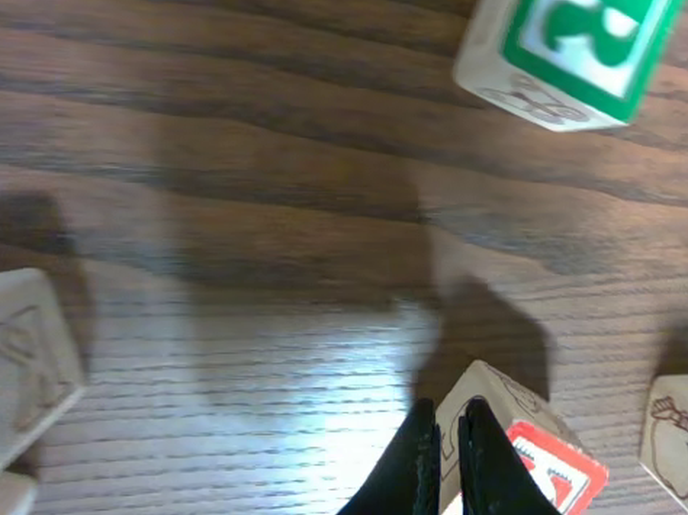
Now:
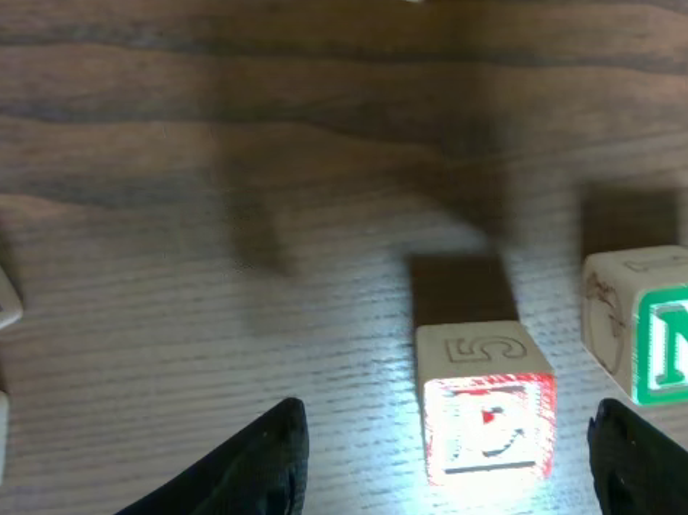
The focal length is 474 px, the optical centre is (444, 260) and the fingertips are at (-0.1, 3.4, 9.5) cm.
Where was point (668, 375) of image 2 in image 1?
out of view
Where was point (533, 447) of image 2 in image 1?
out of view
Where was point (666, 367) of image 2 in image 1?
out of view
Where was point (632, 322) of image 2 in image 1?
out of view
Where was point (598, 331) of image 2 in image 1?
[667, 453]
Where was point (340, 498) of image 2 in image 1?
out of view
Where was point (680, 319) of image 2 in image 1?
out of view
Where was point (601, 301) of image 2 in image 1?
[677, 426]
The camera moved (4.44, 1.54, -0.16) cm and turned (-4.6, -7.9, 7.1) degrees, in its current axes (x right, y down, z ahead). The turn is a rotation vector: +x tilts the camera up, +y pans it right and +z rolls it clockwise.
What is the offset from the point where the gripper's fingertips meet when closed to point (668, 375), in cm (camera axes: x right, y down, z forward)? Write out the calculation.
Match in image 1: out of view, so can't triangulate
Depth by eye: about 11.0 cm
Right of the camera = (x - centre x) * depth / focal length = (668 - 444) * 11.0 / 474 = 5.2 cm
Down from the camera = (y - centre y) * depth / focal length = (375 - 260) * 11.0 / 474 = 2.7 cm
From the fingertips = (right, down, depth) - fingertips = (5.2, 2.7, 11.0) - (-0.1, 3.4, 9.5) = (5.3, -0.7, 1.5) cm
Between the fingers? no
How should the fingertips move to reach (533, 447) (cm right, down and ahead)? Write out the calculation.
Match in image 1: out of view, so can't triangulate
Depth by eye: about 10.5 cm
Right of the camera = (x - centre x) * depth / focal length = (533 - 444) * 10.5 / 474 = 2.0 cm
Down from the camera = (y - centre y) * depth / focal length = (447 - 260) * 10.5 / 474 = 4.1 cm
From the fingertips = (right, down, depth) - fingertips = (2.0, 4.1, 10.5) - (-0.1, 3.4, 9.5) = (2.1, 0.7, 1.0) cm
Between the fingers? maybe
